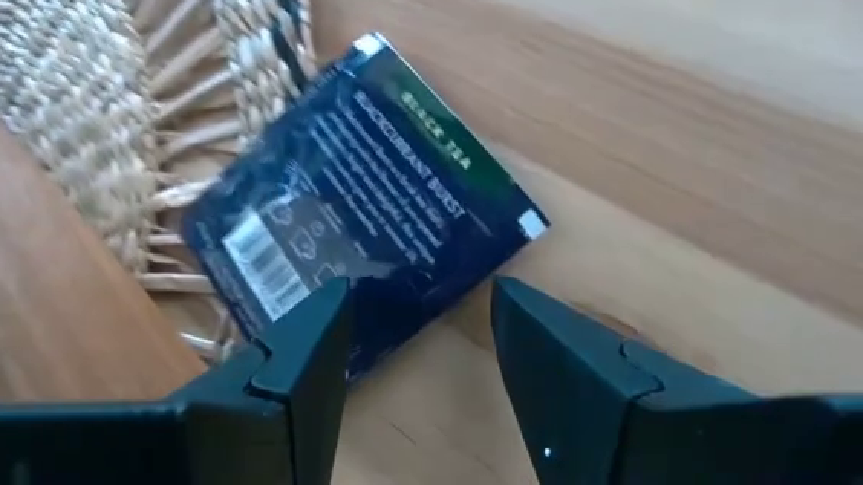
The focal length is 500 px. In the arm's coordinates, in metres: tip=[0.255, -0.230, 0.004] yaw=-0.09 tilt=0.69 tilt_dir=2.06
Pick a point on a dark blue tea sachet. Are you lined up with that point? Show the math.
Dark blue tea sachet: at (360, 196)
Where the gripper would land if lowered vertically: (436, 296)
Gap right in the picture ≈ -0.016 m
Gap up in the picture ≈ 0.024 m
Picture right, in the arm's axes = (cos(yaw), sin(yaw)) = (cos(-0.09), sin(-0.09)) = (0.996, -0.090)
Picture up, in the arm's axes = (-sin(yaw), cos(yaw)) = (0.090, 0.996)
Move = gap right × picture right + gap up × picture up = -0.016 × (0.996, -0.090) + 0.024 × (0.090, 0.996) = (-0.014, 0.025) m
Target = tip + move = (0.255, -0.230) + (-0.014, 0.025) = (0.241, -0.205) m
Distance to move = √((-0.014)² + 0.025²) = 0.029 m
Lined up (within 0.02 m)? 0.029 ≥ 0.02, so no
